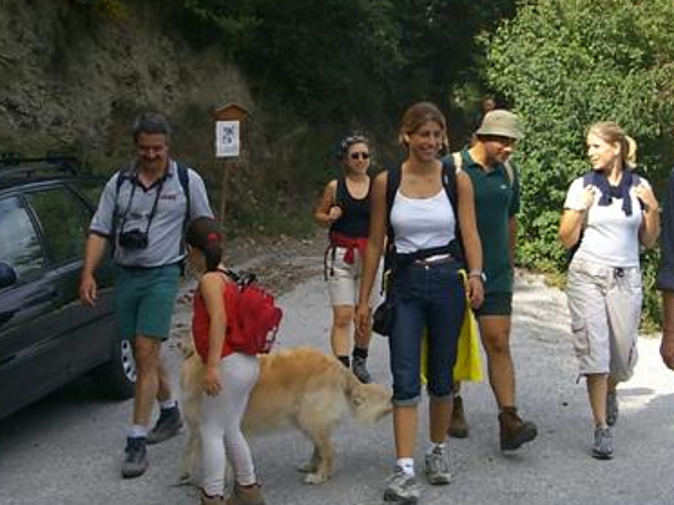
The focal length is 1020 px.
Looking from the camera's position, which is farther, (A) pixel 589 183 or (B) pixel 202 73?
(B) pixel 202 73

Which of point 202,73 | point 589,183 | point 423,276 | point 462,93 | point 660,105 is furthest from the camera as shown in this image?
point 462,93

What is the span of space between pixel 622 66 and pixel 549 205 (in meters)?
4.58

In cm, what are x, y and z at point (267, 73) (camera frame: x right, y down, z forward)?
(-136, -350, 1994)

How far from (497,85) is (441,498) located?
14335mm

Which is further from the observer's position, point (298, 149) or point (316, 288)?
point (298, 149)

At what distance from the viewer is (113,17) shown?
16.0 m

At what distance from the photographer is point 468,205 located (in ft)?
17.1

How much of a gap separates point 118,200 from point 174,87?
11973mm

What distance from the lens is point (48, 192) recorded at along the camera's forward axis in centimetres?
675

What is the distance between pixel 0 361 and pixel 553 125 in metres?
10.1

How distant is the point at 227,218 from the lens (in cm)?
1705

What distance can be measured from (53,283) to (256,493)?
2.07 m

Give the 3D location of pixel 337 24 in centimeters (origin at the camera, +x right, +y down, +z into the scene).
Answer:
(2, -447, 1991)

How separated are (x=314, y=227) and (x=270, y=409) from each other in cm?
1306

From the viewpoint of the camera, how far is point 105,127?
15398 millimetres

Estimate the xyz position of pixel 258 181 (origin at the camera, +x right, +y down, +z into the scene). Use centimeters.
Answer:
(-144, -129, 1874)

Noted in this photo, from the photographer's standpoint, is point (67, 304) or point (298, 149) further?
point (298, 149)

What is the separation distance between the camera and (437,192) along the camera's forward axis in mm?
5146

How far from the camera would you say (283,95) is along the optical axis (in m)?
20.4

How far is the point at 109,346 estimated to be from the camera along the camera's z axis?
276 inches

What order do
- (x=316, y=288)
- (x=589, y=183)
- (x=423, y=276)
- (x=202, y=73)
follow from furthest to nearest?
(x=202, y=73)
(x=316, y=288)
(x=589, y=183)
(x=423, y=276)

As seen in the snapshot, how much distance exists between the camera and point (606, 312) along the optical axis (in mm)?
6019
